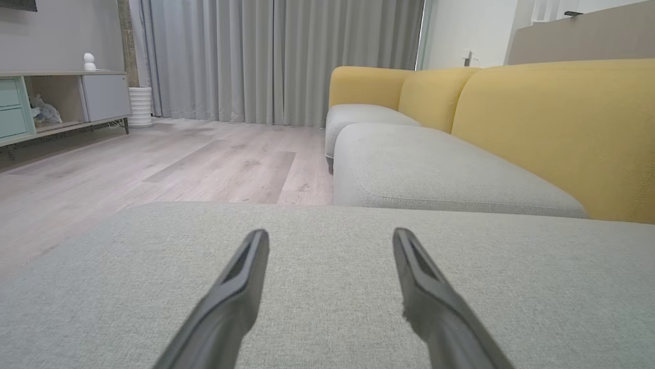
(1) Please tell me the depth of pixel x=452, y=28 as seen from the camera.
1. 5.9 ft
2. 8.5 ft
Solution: 2
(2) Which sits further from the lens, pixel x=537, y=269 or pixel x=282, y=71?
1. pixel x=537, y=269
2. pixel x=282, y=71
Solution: 2
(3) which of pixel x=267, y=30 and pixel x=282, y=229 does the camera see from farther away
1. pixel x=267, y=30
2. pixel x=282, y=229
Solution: 1
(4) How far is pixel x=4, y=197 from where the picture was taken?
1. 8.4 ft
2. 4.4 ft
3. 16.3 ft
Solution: 2
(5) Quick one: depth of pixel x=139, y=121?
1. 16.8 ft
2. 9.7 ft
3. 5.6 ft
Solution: 2
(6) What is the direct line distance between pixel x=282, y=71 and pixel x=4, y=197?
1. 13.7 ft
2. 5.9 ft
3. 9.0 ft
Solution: 3
